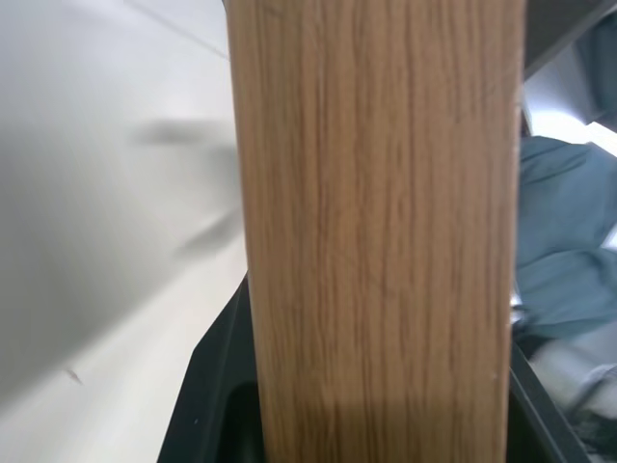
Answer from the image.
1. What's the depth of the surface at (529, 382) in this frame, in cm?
7 cm
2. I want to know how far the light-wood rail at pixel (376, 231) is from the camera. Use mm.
53 mm
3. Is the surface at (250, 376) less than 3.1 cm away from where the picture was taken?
no
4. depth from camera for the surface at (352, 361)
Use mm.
55 mm
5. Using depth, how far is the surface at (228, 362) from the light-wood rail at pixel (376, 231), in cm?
3 cm
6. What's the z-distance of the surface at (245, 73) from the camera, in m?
0.05 m
